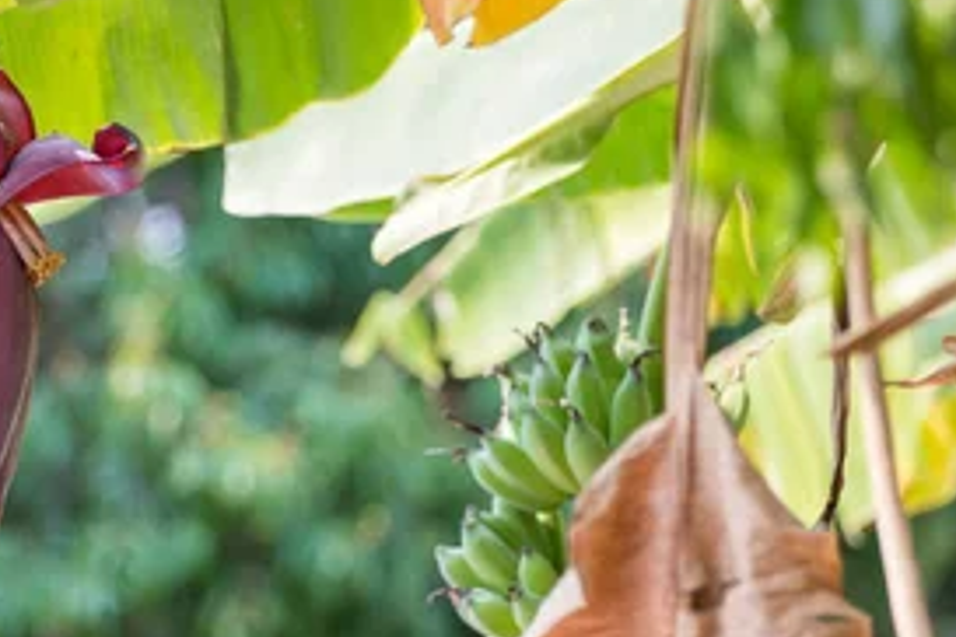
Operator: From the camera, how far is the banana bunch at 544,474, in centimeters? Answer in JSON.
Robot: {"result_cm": 312.9}
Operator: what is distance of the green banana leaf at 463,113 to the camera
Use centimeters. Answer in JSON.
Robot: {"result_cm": 424.3}
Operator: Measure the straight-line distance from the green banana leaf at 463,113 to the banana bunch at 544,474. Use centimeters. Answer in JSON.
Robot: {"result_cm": 115.5}
